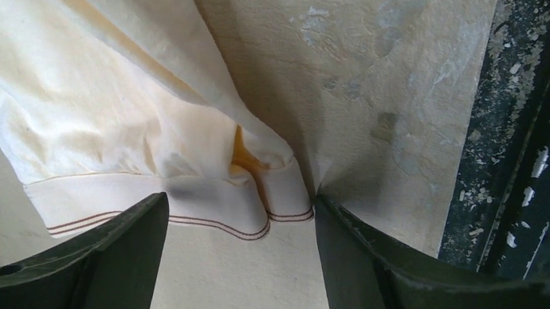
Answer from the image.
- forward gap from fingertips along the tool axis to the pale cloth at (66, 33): 1.8 inches
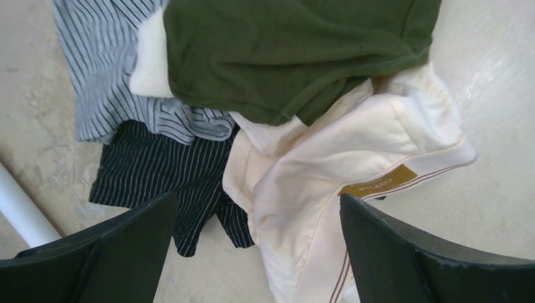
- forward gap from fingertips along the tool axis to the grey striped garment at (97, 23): 6.5 inches
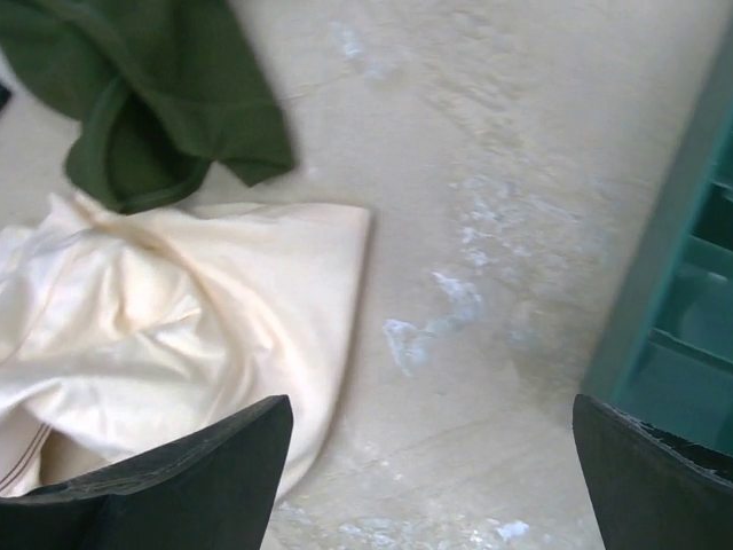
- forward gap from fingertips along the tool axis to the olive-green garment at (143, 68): 5.5 inches
